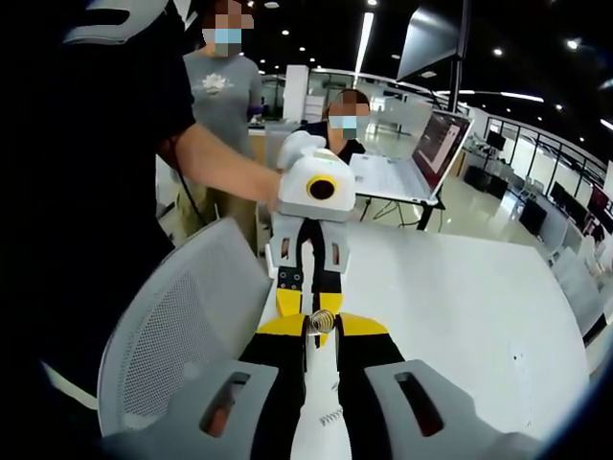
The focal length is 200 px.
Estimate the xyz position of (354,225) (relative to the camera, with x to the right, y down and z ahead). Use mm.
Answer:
(119, 3, 613)

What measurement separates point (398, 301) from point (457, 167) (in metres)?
5.34

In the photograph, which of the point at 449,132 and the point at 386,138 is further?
the point at 386,138

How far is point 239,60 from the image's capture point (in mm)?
575

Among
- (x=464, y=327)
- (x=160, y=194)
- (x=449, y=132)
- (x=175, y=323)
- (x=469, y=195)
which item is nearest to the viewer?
(x=175, y=323)

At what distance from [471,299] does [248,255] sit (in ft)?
1.77

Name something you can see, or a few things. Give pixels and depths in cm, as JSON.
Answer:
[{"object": "open laptop", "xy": [421, 159], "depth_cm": 58.7}]

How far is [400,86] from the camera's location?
4295 millimetres

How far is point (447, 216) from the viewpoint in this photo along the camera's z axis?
8.365 ft

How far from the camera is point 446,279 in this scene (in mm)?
440

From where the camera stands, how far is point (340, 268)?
0.733 ft

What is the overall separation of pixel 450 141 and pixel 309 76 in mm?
5619

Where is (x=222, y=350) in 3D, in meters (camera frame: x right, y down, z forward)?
(-0.149, 0.200, 0.253)

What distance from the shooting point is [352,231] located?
1.937ft

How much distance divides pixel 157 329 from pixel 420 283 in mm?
521

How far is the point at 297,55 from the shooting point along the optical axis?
387.3 centimetres

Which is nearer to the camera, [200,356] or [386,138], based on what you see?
[200,356]

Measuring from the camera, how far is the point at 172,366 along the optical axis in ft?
0.56
